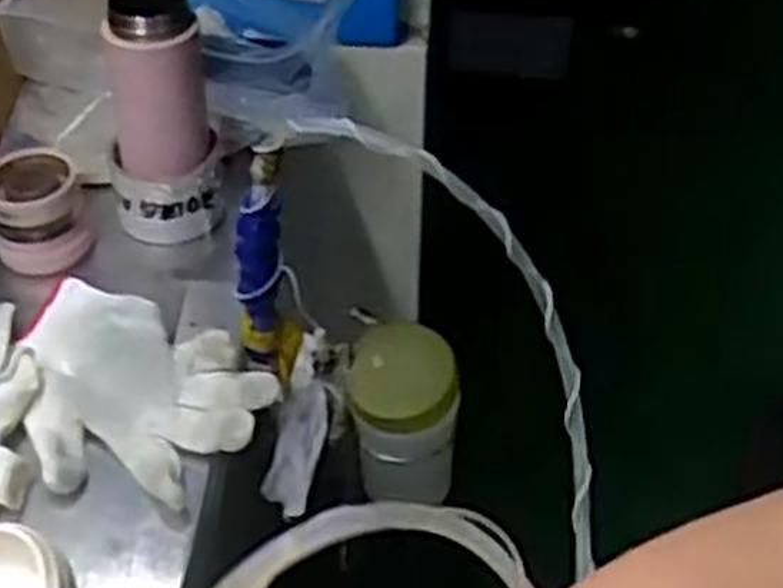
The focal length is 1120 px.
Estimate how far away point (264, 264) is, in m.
0.640
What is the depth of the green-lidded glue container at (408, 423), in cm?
77.3
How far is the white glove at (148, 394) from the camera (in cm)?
68.2
